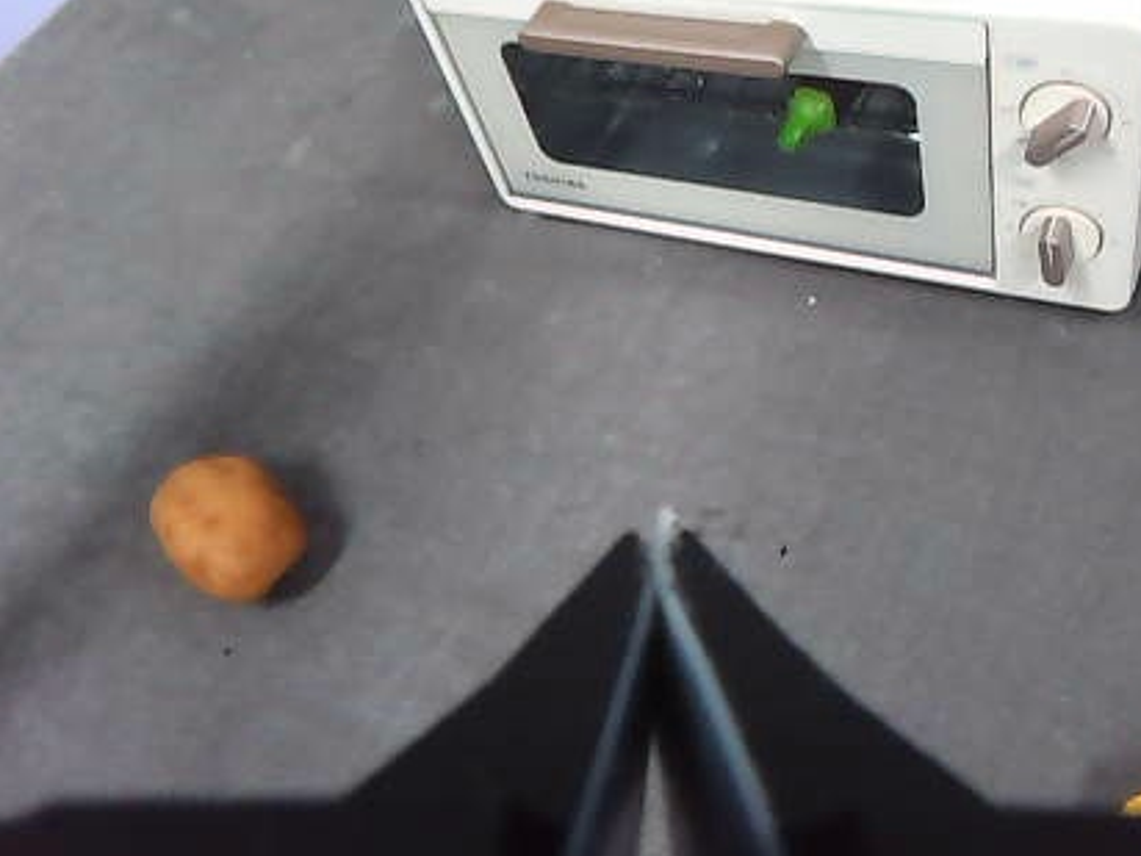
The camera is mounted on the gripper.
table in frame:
Yes.
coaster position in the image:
Not in the image.
